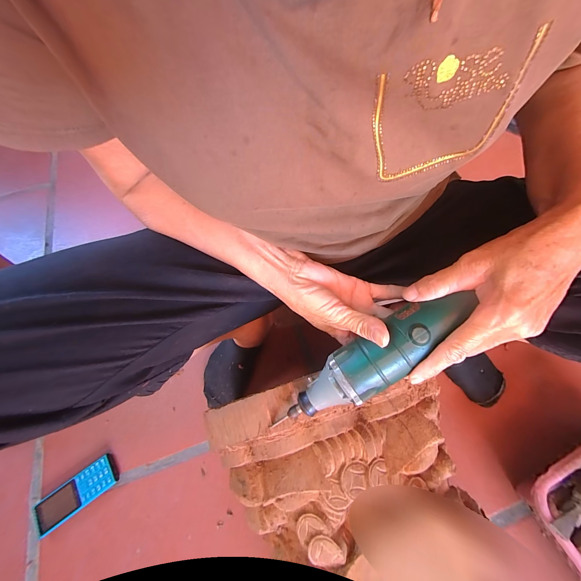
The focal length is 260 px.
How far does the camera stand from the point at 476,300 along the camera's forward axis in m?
0.206

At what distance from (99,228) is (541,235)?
0.844 meters

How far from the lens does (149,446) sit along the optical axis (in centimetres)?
45.9

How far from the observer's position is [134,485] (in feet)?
1.424

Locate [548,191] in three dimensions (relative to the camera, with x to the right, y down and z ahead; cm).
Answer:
(21.6, -8.3, 21.5)

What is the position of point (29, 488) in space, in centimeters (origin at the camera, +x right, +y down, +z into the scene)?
(-47.5, 36.1, 46.6)

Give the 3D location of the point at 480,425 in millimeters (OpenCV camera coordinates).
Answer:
(337, 239, 455)

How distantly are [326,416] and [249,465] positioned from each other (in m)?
0.105

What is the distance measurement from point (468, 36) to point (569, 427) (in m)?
0.614

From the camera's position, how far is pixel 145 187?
0.269 m

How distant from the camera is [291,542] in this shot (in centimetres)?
28.0

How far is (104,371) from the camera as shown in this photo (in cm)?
19.5

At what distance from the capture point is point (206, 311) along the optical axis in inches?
10.31

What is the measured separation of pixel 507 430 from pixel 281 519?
43.1 centimetres

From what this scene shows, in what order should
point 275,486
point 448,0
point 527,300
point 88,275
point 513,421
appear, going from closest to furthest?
point 448,0 < point 527,300 < point 88,275 < point 275,486 < point 513,421

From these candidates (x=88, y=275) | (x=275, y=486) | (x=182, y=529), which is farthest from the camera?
(x=182, y=529)

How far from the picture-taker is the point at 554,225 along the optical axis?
0.181 m

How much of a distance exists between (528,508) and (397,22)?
62.2 cm

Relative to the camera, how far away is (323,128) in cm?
15.4

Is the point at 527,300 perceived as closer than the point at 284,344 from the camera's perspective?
Yes

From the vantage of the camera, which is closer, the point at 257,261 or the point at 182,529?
the point at 257,261

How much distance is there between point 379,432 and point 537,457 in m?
0.371

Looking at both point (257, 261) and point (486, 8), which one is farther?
point (257, 261)
